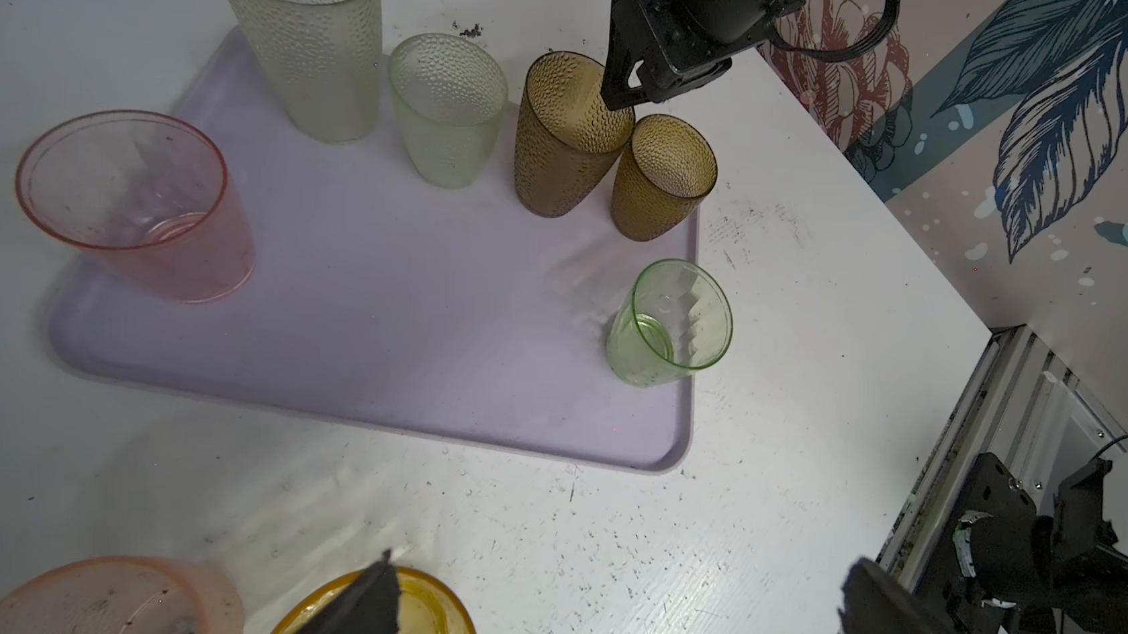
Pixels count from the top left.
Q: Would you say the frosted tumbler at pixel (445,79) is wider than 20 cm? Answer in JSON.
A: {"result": false}
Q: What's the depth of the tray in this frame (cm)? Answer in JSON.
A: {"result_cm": 31.6}
